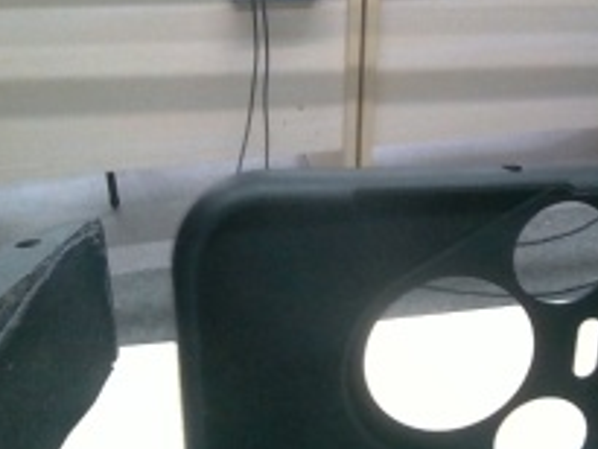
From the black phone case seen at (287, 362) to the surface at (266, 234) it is 2.1 cm.
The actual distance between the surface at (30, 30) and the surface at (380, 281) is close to 123.5 cm.
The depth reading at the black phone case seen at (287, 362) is 9.3 cm.
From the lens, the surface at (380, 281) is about 9.1 cm away.
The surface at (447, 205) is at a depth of 8.7 cm.
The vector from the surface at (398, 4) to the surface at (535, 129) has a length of 48.7 cm.
